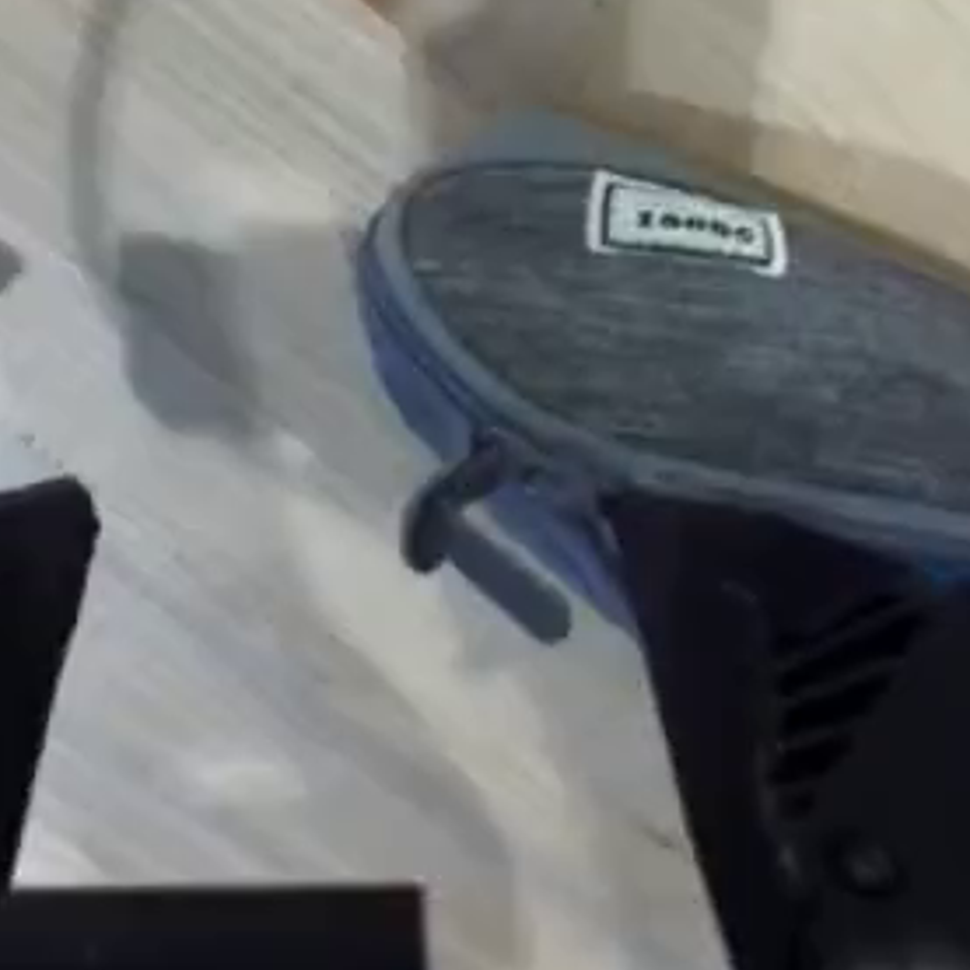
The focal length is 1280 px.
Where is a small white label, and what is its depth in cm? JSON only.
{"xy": [646, 215], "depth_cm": 24.5}
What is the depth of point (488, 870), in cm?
36.6
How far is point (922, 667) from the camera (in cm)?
13.4
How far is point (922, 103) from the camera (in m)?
0.271
